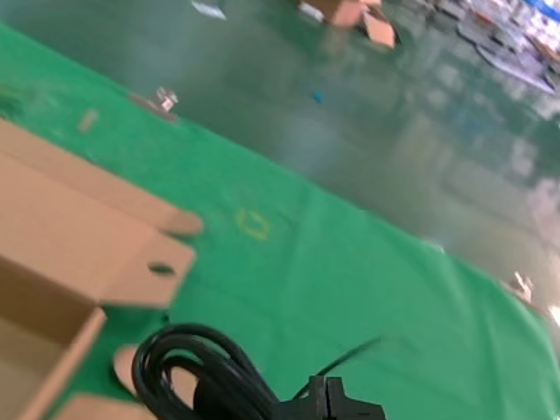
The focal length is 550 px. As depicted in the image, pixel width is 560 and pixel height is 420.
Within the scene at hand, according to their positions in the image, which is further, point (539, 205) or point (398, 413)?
point (539, 205)

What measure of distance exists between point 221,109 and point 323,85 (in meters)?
1.076

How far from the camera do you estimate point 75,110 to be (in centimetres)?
67.7

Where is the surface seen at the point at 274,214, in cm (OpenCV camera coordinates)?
(-0.7, 0.6, 69.2)

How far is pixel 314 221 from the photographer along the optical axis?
2.363 feet

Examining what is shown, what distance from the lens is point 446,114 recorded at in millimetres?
4274

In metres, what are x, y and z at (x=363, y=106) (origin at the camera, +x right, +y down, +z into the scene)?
(0.555, -0.691, 3.599)

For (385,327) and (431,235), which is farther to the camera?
(431,235)

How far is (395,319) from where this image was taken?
636mm

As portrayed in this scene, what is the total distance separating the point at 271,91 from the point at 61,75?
8.059 ft

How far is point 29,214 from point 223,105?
2.319 m

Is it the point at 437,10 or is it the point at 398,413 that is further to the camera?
the point at 437,10

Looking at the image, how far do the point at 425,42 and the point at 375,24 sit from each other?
1322mm

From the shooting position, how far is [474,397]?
0.592 m

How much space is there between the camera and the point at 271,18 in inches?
156.81

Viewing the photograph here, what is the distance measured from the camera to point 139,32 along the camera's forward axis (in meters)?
2.877

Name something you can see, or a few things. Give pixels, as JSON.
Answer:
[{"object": "cable", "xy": [196, 380]}]

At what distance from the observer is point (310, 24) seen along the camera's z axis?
4.306 metres
